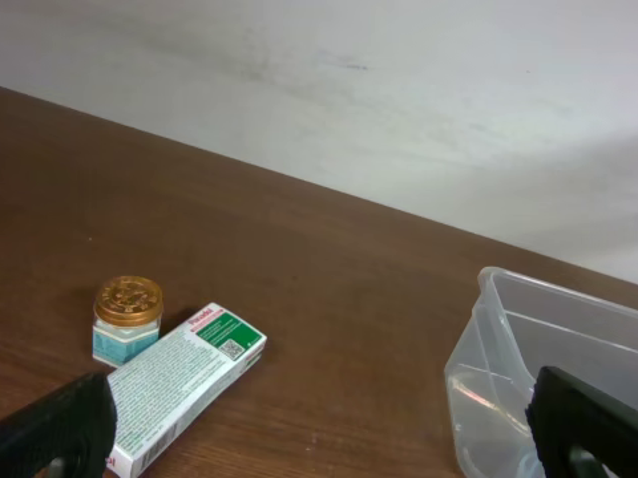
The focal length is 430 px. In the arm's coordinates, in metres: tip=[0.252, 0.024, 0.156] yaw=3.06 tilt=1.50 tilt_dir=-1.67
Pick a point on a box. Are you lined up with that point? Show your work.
Box: pixel (168, 384)
Spot straight below the gripper: below the picture
Error right in the picture ≈ -0.053 m
Error up in the picture ≈ 0.107 m
Picture right, in the arm's axes = (cos(yaw), sin(yaw)) = (cos(3.06), sin(3.06)) = (-0.997, 0.082)
Picture up, in the arm's axes = (-sin(yaw), cos(yaw)) = (-0.082, -0.997)
Move = error right · picture right + error up · picture up = -0.053 · (-0.997, 0.082) + 0.107 · (-0.082, -0.997) = (0.044, -0.111) m
Goal = tip + move = (0.252, 0.024) + (0.044, -0.111) = (0.296, -0.087) m
Length of the move = √(0.044² + (-0.111)²) = 0.119 m
Lined up (within 0.02 m)? 0.119 ≥ 0.02, so no
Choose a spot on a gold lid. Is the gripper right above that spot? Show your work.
Gold lid: pixel (129, 299)
Spot straight below the gripper: below the picture
Error right in the picture ≈ -0.091 m
Error up in the picture ≈ 0.145 m
Picture right, in the arm's axes = (cos(yaw), sin(yaw)) = (cos(3.06), sin(3.06)) = (-0.997, 0.082)
Picture up, in the arm's axes = (-sin(yaw), cos(yaw)) = (-0.082, -0.997)
Move = error right · picture right + error up · picture up = -0.091 · (-0.997, 0.082) + 0.145 · (-0.082, -0.997) = (0.079, -0.152) m
Goal = tip + move = (0.252, 0.024) + (0.079, -0.152) = (0.331, -0.128) m
Length of the move = √(0.079² + (-0.152)²) = 0.171 m
Lined up (within 0.02 m)? 0.171 ≥ 0.02, so no
